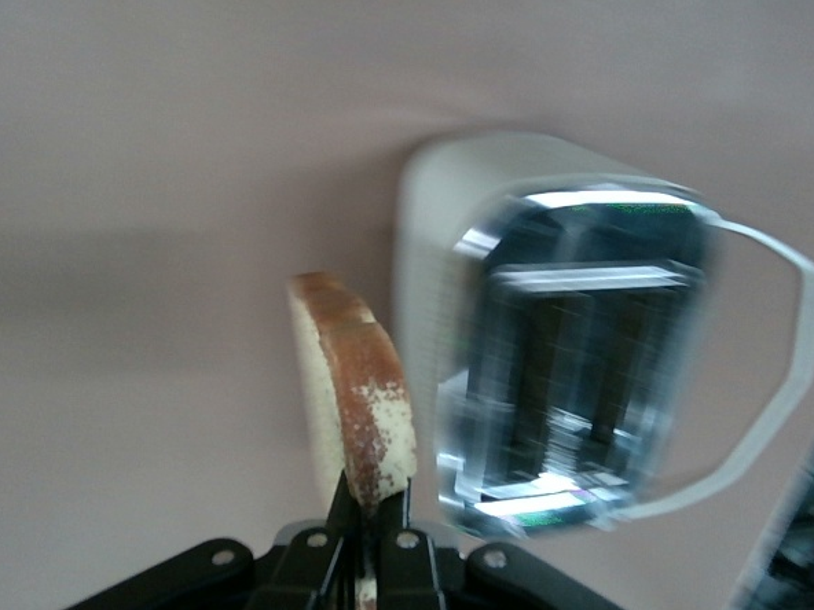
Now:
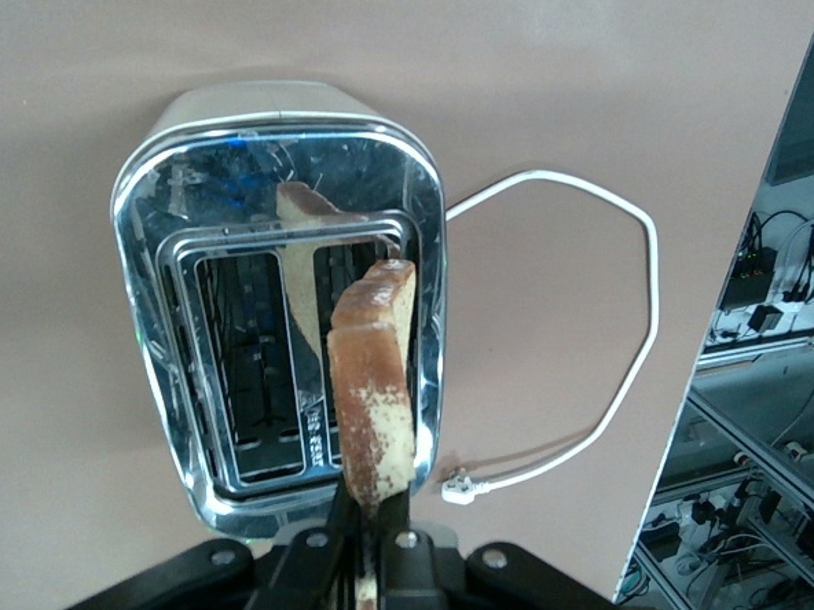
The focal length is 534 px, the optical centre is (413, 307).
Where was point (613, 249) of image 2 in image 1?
[775, 296]
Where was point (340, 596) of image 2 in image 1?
on the gripper
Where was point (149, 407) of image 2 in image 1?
hidden
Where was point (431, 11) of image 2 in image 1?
[652, 76]
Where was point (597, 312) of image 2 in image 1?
[749, 355]
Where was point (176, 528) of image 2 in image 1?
hidden
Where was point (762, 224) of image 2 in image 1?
out of view
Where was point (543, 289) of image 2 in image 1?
[705, 329]
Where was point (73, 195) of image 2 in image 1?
[328, 221]
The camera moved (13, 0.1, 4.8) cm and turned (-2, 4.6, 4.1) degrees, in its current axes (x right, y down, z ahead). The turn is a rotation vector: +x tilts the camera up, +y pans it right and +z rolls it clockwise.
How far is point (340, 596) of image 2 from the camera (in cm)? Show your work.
In image 1: it moves with the camera, so can't triangulate
Depth ~ 11.7 cm
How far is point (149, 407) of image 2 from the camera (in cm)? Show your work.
In image 1: hidden, so can't triangulate
Depth ~ 46.1 cm
